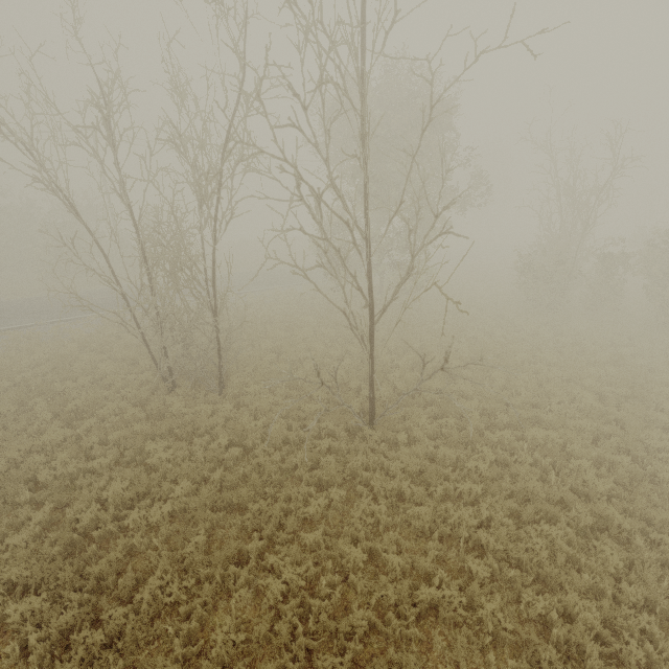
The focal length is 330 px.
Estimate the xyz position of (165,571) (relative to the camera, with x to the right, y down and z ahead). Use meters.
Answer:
(-3.26, 4.58, 6.47)

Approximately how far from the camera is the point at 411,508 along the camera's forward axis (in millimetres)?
7730

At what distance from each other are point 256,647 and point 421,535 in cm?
384

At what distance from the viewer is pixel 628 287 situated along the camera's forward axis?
2573 centimetres

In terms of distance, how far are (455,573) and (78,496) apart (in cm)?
886

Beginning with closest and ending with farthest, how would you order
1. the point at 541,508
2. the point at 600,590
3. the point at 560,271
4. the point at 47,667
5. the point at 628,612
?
the point at 47,667, the point at 628,612, the point at 600,590, the point at 541,508, the point at 560,271

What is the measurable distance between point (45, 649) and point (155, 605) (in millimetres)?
1604

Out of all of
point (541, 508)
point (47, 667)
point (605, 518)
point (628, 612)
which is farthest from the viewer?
point (541, 508)

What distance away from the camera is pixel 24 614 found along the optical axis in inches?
226

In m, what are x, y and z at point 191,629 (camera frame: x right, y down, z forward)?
(-2.45, 5.08, 5.75)

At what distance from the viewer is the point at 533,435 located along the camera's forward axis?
10.0m

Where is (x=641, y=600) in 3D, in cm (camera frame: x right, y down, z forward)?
(555, 482, 605)

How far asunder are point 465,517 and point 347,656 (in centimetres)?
353

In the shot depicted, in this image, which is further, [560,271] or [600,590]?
[560,271]

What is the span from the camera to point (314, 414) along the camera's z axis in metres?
11.3

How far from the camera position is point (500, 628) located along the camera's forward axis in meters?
5.64

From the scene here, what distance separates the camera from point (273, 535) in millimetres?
7484

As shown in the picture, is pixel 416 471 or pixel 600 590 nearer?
pixel 600 590

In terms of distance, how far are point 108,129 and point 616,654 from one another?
51.8 feet

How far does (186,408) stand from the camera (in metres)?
11.2

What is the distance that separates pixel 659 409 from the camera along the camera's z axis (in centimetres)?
1166

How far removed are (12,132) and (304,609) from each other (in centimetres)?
1528
